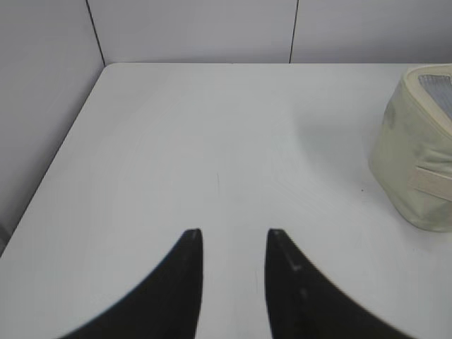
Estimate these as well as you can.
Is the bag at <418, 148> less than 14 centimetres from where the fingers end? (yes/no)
No
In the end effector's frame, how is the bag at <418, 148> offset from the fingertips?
Right by 19.9 centimetres, down by 4.7 centimetres, forward by 25.3 centimetres
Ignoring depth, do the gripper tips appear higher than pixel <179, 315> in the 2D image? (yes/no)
Yes
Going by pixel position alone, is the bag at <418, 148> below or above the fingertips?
Above
